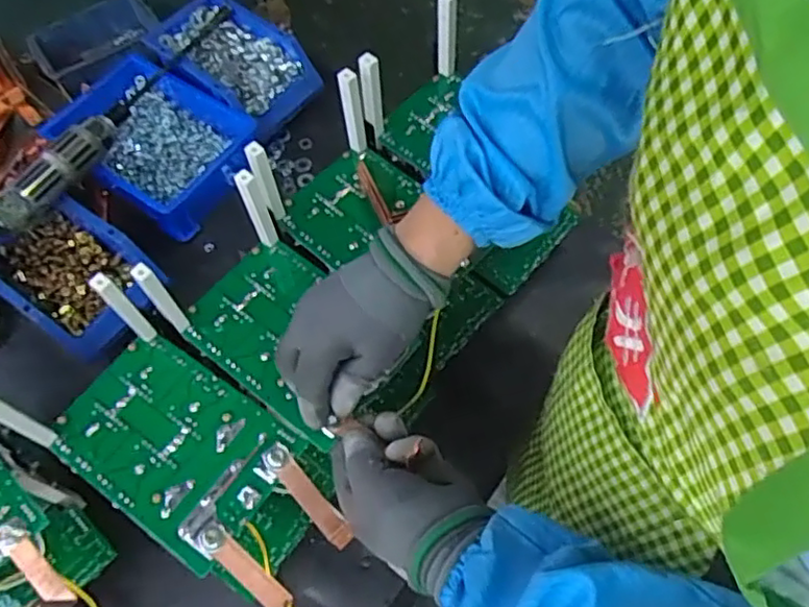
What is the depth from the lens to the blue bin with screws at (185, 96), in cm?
73.6
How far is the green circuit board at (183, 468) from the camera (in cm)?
47.9
